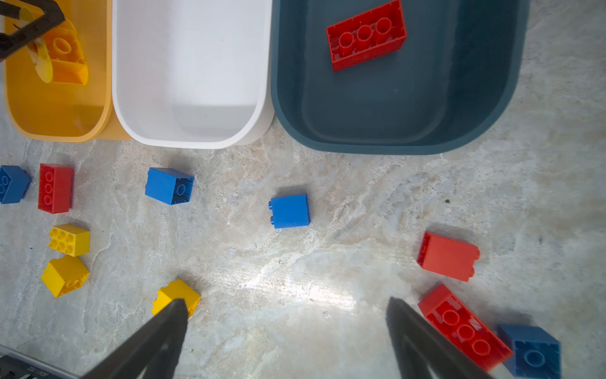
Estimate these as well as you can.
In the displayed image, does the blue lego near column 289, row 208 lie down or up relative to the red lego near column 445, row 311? up
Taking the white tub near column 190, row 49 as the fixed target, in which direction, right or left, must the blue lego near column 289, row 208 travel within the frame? left
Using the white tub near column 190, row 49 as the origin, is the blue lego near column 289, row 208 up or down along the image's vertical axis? down
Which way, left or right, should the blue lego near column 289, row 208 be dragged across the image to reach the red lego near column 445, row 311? right
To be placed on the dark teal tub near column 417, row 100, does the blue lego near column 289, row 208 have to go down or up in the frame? up
